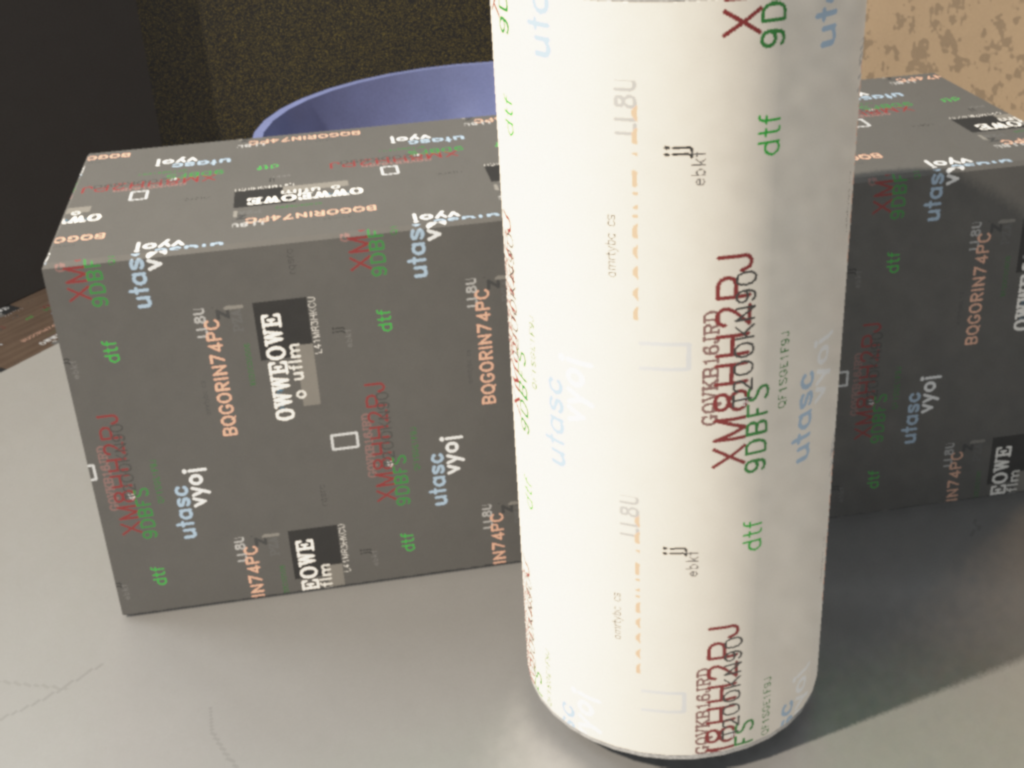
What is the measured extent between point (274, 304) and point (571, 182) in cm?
8.4

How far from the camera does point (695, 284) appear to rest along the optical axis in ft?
0.591

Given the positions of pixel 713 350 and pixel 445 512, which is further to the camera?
pixel 445 512

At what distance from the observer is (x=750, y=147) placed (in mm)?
172

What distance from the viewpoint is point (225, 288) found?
0.241 m

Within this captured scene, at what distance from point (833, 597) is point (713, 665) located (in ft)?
0.202

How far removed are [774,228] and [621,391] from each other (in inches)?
1.26

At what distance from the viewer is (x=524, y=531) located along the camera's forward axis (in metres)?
0.223

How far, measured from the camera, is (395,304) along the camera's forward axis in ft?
0.813

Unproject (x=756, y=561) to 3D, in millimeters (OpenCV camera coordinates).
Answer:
(38, 28, 204)

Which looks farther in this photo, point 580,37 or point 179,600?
point 179,600

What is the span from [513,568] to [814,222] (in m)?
0.121

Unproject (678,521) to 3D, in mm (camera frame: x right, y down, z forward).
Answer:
(25, 21, 198)

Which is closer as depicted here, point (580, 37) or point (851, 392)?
point (580, 37)

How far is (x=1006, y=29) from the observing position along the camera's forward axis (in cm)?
34.2

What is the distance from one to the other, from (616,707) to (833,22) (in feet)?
0.375

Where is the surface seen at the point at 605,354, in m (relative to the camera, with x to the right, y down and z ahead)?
(0.013, -0.004, 0.189)

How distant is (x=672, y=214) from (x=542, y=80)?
25 mm

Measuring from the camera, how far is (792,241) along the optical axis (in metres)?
0.181

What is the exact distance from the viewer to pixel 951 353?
0.273m

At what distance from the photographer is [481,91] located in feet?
1.533
